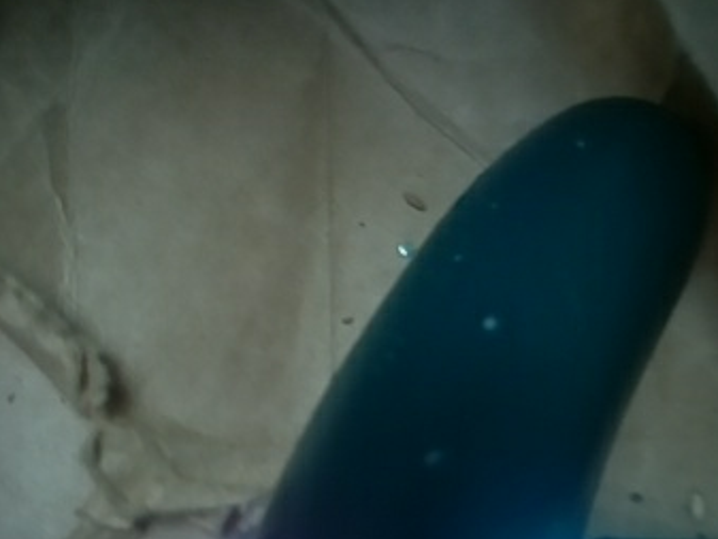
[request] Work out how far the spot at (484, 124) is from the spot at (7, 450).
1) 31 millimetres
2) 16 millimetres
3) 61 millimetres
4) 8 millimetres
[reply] 3
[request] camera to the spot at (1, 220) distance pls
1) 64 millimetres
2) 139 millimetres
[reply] 1
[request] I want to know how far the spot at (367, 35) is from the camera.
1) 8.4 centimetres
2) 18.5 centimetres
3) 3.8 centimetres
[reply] 1
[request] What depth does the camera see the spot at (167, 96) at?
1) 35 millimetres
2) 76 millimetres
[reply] 2
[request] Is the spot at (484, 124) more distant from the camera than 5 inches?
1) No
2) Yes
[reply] 1
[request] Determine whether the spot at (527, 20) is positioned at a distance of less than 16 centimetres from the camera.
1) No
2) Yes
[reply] 2
